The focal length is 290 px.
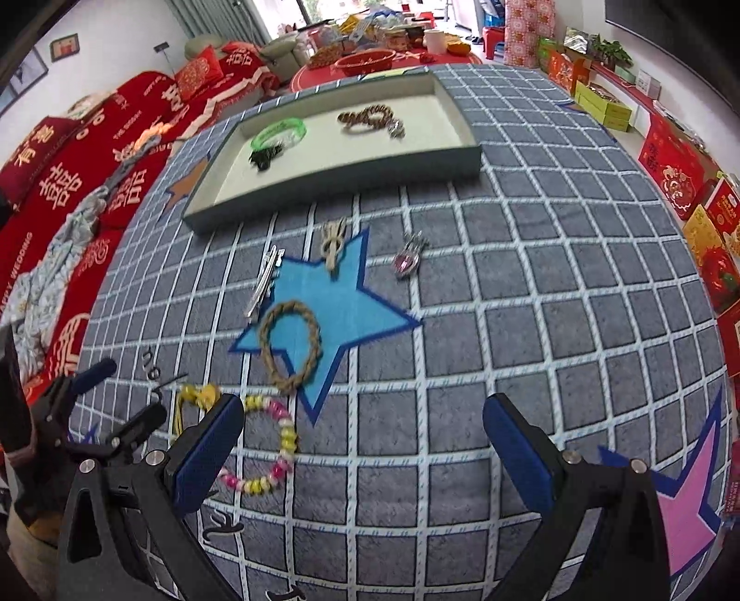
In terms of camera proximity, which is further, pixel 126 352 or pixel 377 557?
pixel 126 352

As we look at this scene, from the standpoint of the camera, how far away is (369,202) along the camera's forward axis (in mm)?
222

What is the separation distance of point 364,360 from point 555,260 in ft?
0.486

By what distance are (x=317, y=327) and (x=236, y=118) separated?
52.5cm

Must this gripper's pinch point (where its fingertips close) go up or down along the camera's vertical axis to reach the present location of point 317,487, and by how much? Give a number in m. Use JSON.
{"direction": "down", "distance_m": 0.064}

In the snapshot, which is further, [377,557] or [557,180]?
[557,180]

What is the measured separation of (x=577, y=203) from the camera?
17.4 centimetres

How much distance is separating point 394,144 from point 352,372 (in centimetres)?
22.5

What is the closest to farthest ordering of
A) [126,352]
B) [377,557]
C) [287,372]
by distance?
[377,557], [287,372], [126,352]

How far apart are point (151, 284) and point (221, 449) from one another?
0.921 feet

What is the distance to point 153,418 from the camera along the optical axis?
0.148 meters

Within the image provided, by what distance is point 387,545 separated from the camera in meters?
0.120

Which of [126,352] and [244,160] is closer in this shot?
[126,352]

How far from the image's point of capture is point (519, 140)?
0.219 meters

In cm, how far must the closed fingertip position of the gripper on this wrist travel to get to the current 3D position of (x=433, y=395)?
4.5

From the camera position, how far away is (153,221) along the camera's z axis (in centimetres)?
33.7

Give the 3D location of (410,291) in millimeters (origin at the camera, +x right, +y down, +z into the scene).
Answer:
(31, -16, 181)

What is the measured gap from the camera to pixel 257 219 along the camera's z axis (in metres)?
0.251

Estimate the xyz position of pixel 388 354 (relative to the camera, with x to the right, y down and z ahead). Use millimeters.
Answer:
(15, 23, 168)

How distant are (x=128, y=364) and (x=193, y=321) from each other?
0.113 meters

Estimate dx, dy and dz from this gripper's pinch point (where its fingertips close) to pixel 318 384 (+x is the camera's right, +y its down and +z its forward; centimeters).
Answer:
(-2.8, 0.6, 4.1)

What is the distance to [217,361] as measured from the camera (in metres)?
0.197

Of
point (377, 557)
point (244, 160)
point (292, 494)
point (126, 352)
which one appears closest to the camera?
point (377, 557)

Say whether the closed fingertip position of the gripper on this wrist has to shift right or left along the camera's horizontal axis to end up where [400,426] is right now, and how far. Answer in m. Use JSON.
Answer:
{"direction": "right", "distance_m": 0.020}

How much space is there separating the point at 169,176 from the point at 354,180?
436mm

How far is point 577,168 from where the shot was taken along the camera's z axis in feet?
0.619

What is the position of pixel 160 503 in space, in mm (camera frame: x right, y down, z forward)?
(-49, 46, 44)
